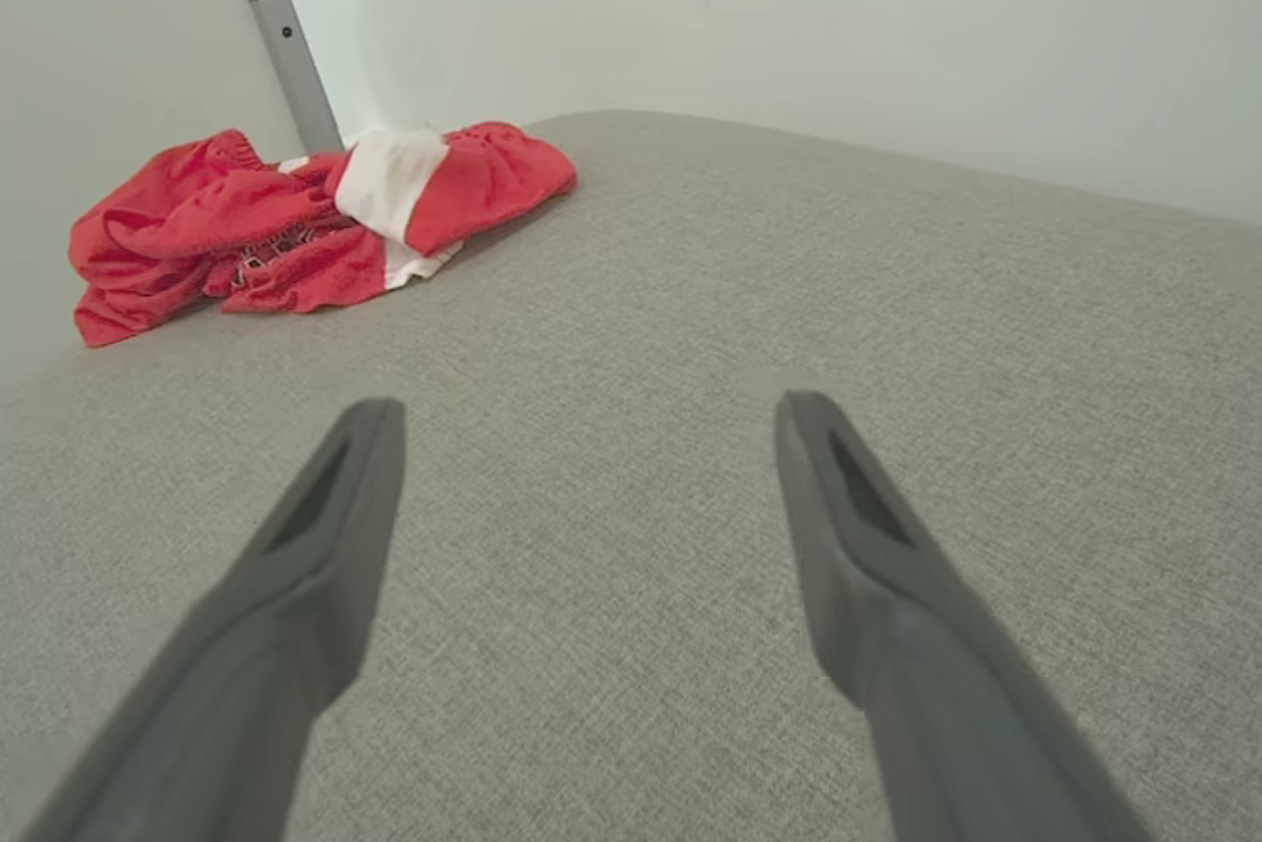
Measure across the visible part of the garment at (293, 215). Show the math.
Real size ≈ 23.7 cm
Opposite edges: (70, 253), (572, 170)
Size in pixels = √((572 − 70)² + (253 − 170)²) = 509 px
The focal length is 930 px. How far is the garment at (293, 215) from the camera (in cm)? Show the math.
Depth = focal length × real size / size in pixels = 930 × 23.7 / 509 = 43.3 cm
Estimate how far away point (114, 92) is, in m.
0.921
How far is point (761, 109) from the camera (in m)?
0.677
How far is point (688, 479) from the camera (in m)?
0.252
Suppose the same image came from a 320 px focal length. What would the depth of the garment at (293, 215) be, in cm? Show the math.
Depth = focal length × real size / size in pixels = 320 × 23.7 / 509 = 14.9 cm
